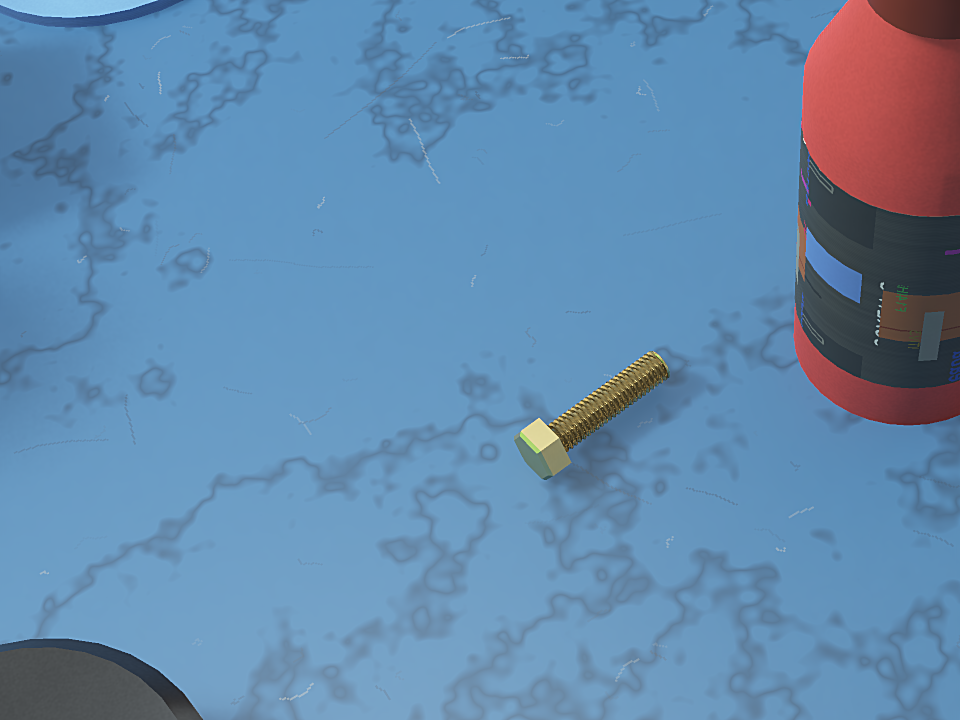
Operator: Of the surface at (450, 217) and the surface at (940, 314), which one is farther from the camera?
Robot: Between the surface at (940, 314) and the surface at (450, 217), the greater distance from the camera belongs to the surface at (450, 217).
Operator: From this vantage point, how far off is the surface at (805, 233)? Roughly is fine.
Robot: The z-distance from the camera to the surface at (805, 233) is 36 cm.
Operator: Between the surface at (539, 437) and the surface at (940, 314), how far is it? Roughly is fine.
Robot: The segment joining the surface at (940, 314) and the surface at (539, 437) has a length of 9 cm.
Operator: At what distance from the camera does the bolt at pixel (588, 416) appear? Roughly is fine.
Robot: Along the camera's viewing axis, the bolt at pixel (588, 416) is 39 cm out.
Operator: Any idea how far the bolt at pixel (588, 416) is from the surface at (156, 9)? Roughly is fine.
Robot: Between the bolt at pixel (588, 416) and the surface at (156, 9), the distance is 20 cm.
